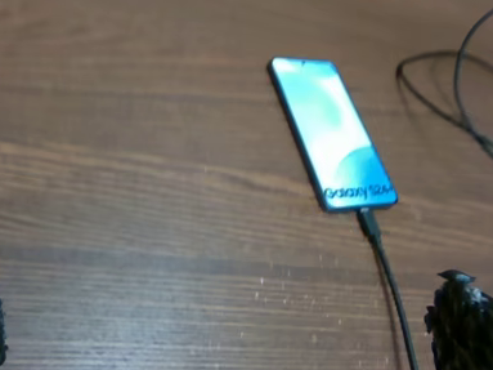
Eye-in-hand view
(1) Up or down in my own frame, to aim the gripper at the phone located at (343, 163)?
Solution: Go down.
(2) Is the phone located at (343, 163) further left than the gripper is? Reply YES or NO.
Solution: NO
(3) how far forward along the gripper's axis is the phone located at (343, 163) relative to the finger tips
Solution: 242 mm in the pointing direction.
